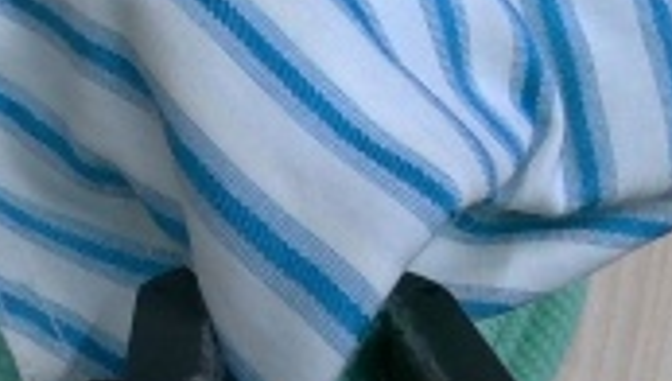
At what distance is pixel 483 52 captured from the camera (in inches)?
3.85

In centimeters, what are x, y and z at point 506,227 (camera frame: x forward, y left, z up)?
(10.3, -2.0, -0.5)

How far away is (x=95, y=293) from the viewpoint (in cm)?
9.8

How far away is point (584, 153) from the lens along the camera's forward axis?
10.2cm

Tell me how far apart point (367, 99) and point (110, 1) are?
3.1 cm

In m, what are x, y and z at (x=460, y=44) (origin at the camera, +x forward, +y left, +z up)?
(0.097, -0.013, 0.016)

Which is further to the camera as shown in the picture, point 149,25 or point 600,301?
point 600,301

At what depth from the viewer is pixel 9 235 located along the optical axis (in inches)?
3.76

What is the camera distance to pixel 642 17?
10.6cm

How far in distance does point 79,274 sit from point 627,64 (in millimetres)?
68

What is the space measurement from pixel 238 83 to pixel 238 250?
0.057ft

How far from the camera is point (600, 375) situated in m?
0.192

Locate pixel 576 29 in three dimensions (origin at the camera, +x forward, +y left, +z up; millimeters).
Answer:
(105, -27, 18)

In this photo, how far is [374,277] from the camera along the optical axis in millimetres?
87

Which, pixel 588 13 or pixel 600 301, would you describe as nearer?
pixel 588 13

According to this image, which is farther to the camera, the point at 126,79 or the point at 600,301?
the point at 600,301

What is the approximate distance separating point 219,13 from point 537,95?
0.121 feet

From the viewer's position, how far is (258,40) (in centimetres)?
9.0

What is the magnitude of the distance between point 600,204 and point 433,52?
2.7 centimetres

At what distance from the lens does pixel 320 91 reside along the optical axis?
0.089m

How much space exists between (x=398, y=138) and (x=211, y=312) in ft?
0.087
